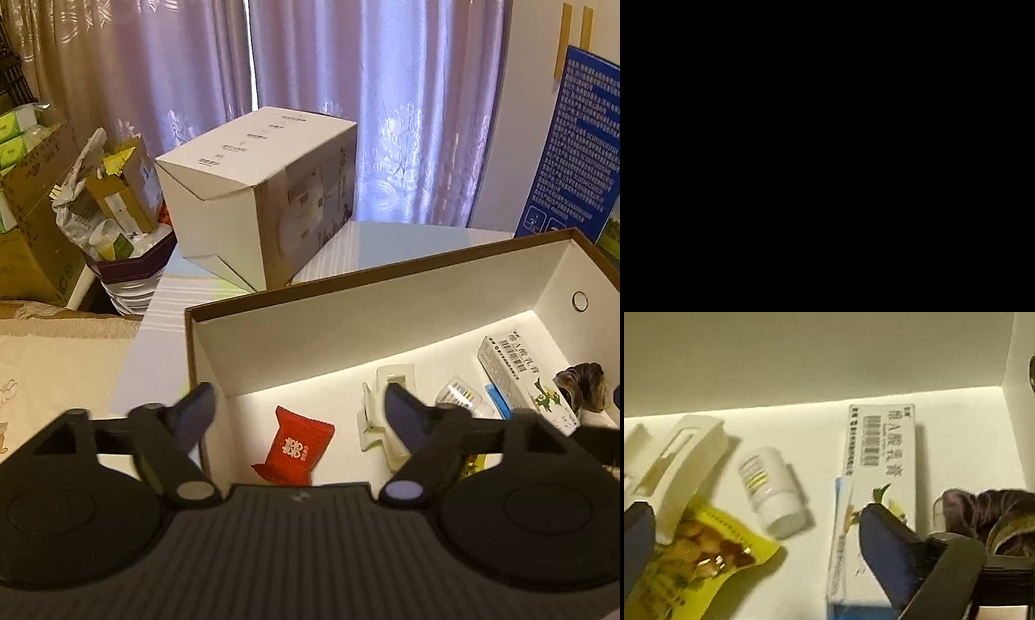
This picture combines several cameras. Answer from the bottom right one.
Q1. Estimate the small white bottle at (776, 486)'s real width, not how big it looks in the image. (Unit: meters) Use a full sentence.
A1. Width-wise, the small white bottle at (776, 486) comes in at 0.030 m.

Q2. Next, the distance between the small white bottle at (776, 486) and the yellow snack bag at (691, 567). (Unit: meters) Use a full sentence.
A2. The real-world distance between the small white bottle at (776, 486) and the yellow snack bag at (691, 567) is approximately 0.065 m.

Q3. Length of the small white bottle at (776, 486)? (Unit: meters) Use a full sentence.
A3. Based on the photo, the length of the small white bottle at (776, 486) is estimated at 0.057 m.

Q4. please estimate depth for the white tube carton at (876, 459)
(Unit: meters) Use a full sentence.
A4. Measured from the camera, the white tube carton at (876, 459) is 0.260 m away.

